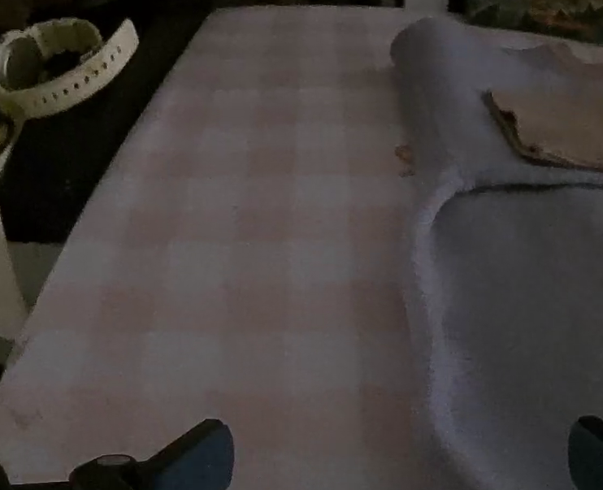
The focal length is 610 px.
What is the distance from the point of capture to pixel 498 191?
273 millimetres

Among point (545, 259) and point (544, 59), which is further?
point (544, 59)

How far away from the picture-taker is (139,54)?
1.147 feet

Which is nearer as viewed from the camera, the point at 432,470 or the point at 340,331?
the point at 432,470

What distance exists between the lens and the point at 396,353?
0.211 m

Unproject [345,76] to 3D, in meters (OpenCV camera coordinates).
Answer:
(0.027, -0.110, 0.387)

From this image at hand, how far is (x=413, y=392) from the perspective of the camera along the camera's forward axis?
196 mm

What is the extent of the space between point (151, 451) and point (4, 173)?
0.628ft

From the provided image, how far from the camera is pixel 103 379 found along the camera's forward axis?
205mm

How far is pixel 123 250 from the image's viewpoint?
0.849 feet

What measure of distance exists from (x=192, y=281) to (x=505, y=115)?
18.0 centimetres

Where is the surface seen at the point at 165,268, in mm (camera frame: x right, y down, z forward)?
(-57, 9, 249)

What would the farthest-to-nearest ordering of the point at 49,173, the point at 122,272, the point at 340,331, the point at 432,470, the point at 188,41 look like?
the point at 188,41 → the point at 49,173 → the point at 122,272 → the point at 340,331 → the point at 432,470

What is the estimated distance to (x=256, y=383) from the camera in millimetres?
203

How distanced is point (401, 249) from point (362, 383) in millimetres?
71

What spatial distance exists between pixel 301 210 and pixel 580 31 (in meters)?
0.332

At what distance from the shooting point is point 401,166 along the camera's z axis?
30.2cm

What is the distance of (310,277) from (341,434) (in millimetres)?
73

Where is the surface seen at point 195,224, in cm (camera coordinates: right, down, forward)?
(-4.8, -0.9, 27.1)

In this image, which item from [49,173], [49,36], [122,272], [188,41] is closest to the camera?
[122,272]

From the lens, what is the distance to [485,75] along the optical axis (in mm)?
334

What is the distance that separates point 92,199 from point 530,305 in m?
0.209

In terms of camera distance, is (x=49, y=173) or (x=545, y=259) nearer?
(x=545, y=259)
